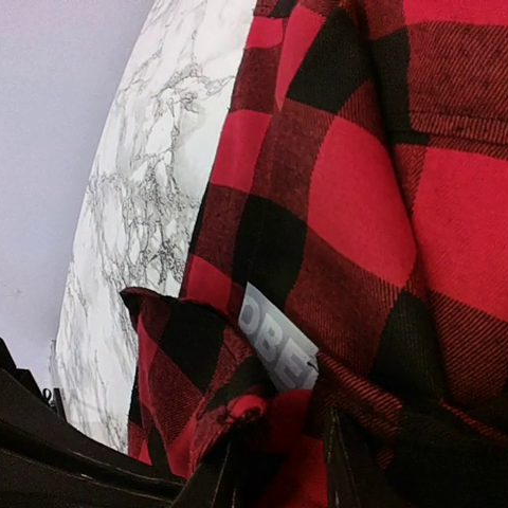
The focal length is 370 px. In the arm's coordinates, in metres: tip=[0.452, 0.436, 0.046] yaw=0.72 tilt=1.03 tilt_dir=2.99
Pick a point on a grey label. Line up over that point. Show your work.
Grey label: at (287, 354)
Where the gripper would land: (303, 430)
Gap right in the image ≈ -0.011 m
Gap up in the image ≈ 0.023 m
Image right, in the arm's axes = (cos(yaw), sin(yaw)) = (cos(0.72), sin(0.72)) = (0.752, 0.659)
Image up, in the arm's axes = (-sin(yaw), cos(yaw)) = (-0.659, 0.752)
Move = gap right * image right + gap up * image up = -0.011 * (0.752, 0.659) + 0.023 * (-0.659, 0.752) = (-0.023, 0.010) m
Target = tip + move = (0.452, 0.436) + (-0.023, 0.010) = (0.429, 0.446) m
Distance to move = sqrt((-0.023)^2 + 0.010^2) = 0.025 m
Lined up before the move (within 0.02 m)? 0.025 >= 0.02, so no
